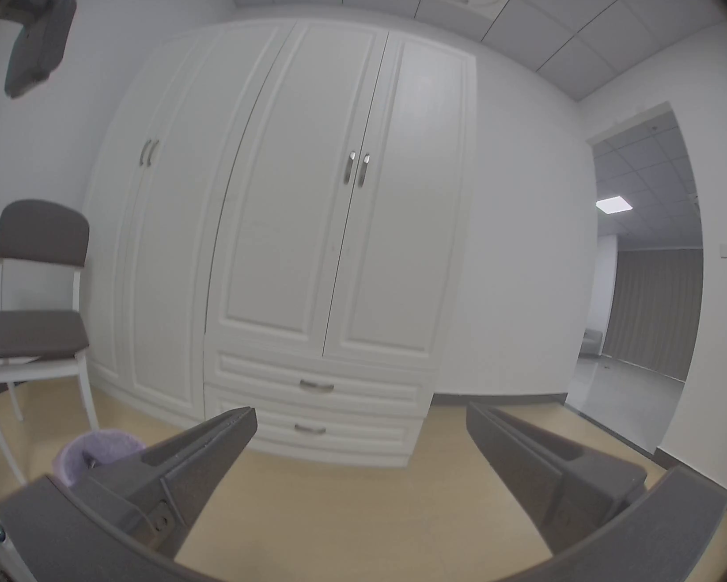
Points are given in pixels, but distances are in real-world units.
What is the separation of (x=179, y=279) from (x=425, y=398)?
0.930 meters

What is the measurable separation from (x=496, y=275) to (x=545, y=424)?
1.085 meters

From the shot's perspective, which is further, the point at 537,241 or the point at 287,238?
the point at 537,241

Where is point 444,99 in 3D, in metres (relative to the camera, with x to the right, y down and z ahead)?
(0.305, -0.711, 0.677)

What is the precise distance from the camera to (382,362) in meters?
0.721

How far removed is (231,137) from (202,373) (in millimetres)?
810

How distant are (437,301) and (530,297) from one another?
1105 mm

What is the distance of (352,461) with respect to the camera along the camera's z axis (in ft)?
2.464

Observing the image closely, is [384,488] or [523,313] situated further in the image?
[523,313]

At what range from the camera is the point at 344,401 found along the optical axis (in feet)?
2.333

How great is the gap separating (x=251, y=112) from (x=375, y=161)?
469 mm

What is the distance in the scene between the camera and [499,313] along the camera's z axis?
1346 millimetres

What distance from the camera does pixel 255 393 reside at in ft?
2.230

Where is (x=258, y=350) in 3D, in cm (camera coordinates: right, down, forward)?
(-33.1, 18.6, 67.0)

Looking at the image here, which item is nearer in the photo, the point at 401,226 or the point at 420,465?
the point at 401,226

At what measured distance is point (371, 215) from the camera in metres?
0.683

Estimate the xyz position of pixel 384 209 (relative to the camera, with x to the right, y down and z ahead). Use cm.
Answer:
(6.4, -25.2, 68.5)

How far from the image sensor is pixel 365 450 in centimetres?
74.5

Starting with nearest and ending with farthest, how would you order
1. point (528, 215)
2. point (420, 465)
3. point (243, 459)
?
point (243, 459)
point (420, 465)
point (528, 215)

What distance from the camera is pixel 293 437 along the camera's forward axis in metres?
0.712

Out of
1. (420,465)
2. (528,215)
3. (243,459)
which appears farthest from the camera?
(528,215)

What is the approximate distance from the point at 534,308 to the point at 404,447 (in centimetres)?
129.7

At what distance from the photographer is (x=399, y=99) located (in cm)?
66.1
